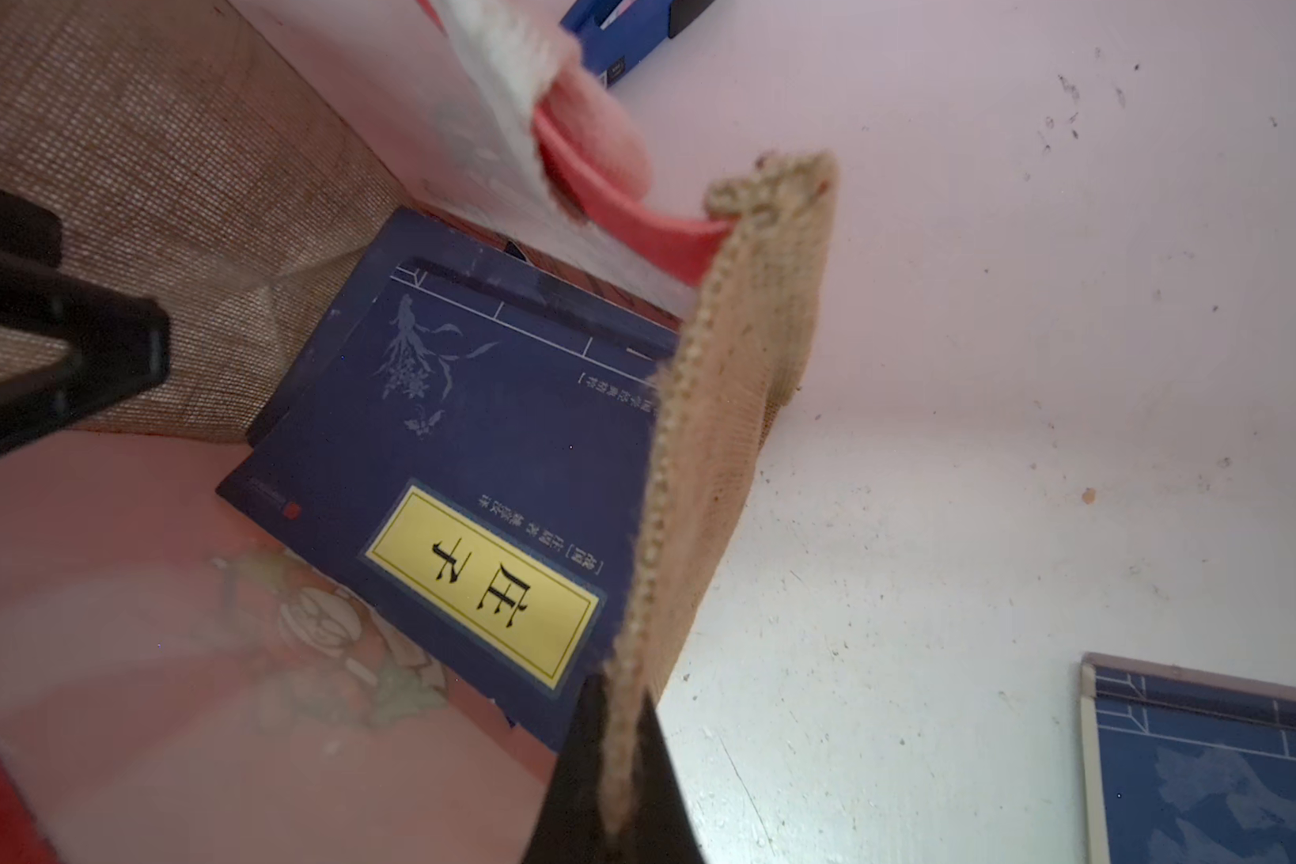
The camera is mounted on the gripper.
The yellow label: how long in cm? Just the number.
9.2

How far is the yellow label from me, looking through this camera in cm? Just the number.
20.0

